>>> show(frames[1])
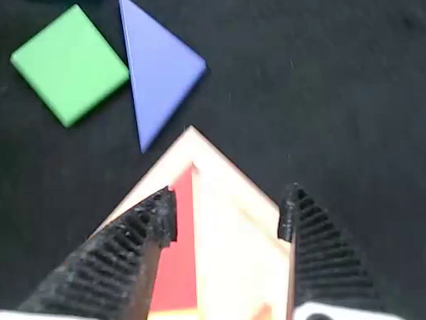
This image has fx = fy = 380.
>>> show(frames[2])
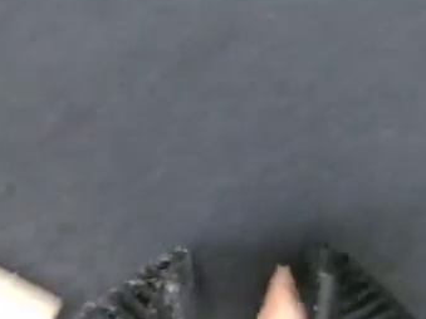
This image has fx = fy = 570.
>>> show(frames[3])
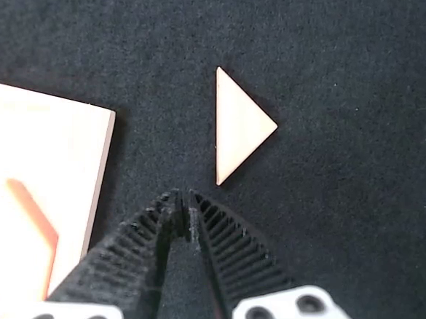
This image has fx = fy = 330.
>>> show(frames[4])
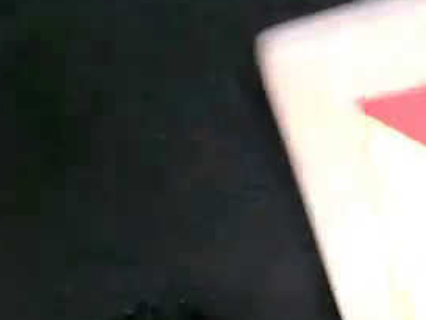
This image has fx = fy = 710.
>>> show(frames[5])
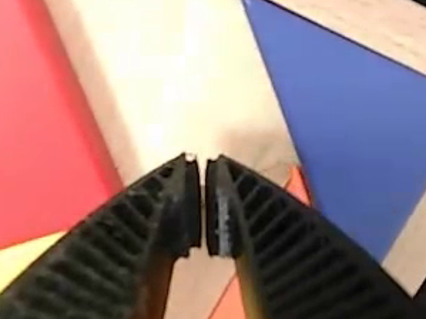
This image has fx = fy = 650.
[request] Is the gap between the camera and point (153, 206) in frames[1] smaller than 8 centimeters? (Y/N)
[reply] N
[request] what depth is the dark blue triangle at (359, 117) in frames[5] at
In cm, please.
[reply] 12.6 centimeters
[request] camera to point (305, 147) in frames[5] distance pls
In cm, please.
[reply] 12.9 centimeters
